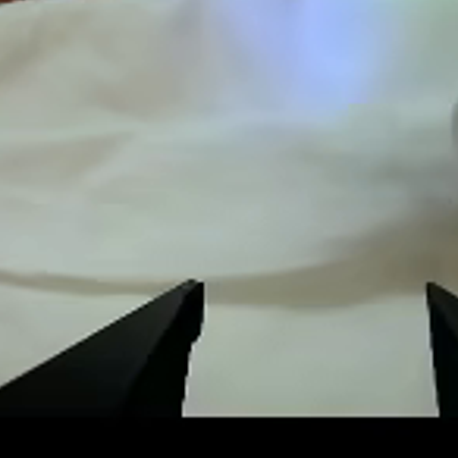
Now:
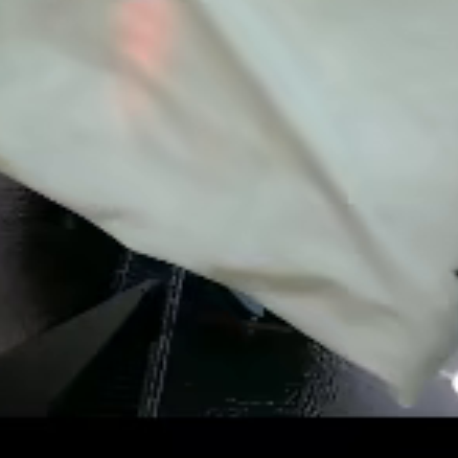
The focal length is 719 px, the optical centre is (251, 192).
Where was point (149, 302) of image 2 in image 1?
on the gripper
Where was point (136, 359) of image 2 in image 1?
on the gripper
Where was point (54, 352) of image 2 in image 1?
on the gripper
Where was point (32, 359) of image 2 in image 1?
on the gripper
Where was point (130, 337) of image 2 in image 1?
on the gripper
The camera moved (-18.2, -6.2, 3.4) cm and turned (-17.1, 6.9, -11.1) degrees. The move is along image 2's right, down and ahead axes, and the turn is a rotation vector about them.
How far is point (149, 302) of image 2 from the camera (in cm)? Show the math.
Same point in image 1: it moves with the camera, so can't triangulate
Depth by eye ≈ 15.7 cm
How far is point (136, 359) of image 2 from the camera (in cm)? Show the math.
Same point in image 1: it moves with the camera, so can't triangulate
Depth by eye ≈ 15.1 cm
